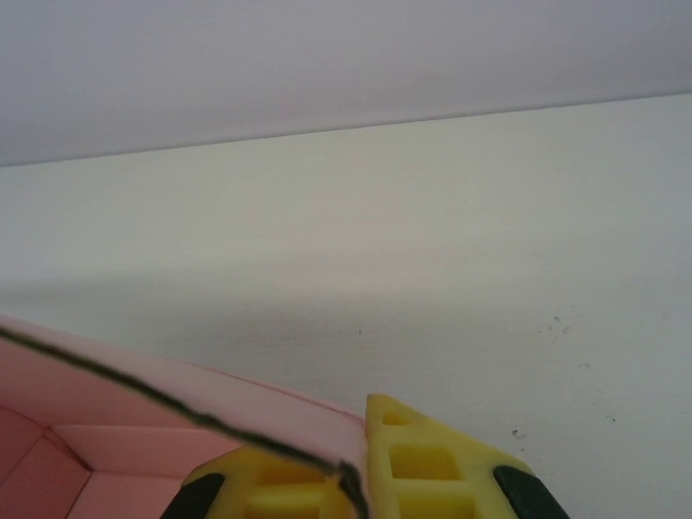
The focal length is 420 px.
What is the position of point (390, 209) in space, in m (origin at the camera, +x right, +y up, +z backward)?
(0.033, 0.039, -0.326)

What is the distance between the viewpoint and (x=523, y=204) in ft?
1.014

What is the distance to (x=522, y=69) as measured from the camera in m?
0.407

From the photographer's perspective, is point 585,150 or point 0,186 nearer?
point 585,150

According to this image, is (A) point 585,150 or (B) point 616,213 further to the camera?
(A) point 585,150

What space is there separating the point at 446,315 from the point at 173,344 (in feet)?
0.536

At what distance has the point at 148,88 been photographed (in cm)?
44.6

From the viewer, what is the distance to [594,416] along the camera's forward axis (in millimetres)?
190

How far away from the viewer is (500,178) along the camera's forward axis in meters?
0.337

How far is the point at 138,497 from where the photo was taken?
0.635 ft

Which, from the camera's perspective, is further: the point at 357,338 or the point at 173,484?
the point at 357,338

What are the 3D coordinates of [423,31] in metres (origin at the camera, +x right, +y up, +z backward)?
(0.070, 0.213, -0.392)

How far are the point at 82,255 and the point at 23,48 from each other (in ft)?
0.851

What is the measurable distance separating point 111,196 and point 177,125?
0.121 m

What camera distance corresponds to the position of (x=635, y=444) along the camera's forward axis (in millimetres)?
179

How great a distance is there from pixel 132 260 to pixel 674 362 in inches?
13.73

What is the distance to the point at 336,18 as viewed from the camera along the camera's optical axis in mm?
391

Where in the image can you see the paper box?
(249, 416)
